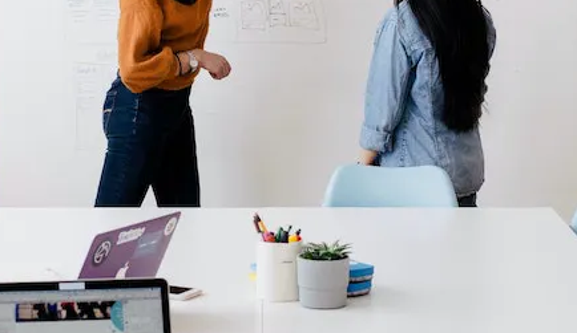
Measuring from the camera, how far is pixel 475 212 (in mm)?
3394

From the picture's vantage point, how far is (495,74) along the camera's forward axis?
175 inches

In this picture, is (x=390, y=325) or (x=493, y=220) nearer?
(x=390, y=325)

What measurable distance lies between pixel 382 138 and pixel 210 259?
1023 mm

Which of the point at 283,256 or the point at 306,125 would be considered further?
the point at 306,125

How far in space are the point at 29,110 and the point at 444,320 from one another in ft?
7.79

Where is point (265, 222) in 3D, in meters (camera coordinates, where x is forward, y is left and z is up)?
(3.21, 0.06, -0.14)

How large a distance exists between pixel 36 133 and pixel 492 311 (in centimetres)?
235

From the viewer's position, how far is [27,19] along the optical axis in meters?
4.44

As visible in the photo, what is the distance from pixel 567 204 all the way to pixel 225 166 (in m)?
1.19

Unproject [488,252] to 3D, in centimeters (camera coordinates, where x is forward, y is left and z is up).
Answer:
(300, -46, -20)

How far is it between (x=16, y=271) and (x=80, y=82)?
177 centimetres

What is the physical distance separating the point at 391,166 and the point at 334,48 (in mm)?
728

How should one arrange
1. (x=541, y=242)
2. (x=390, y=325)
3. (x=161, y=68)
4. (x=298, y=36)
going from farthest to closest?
(x=298, y=36) → (x=161, y=68) → (x=541, y=242) → (x=390, y=325)

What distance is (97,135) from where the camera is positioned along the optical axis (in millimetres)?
4487

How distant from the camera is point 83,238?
3.05 m

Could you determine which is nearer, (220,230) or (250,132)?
(220,230)

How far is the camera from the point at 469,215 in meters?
3.36

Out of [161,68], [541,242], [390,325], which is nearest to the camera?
[390,325]

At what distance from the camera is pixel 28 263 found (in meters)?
2.84

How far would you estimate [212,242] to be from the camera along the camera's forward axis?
9.98 feet

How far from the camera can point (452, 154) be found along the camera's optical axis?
12.4ft

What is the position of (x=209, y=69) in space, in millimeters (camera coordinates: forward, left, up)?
(3763, 231, 283)
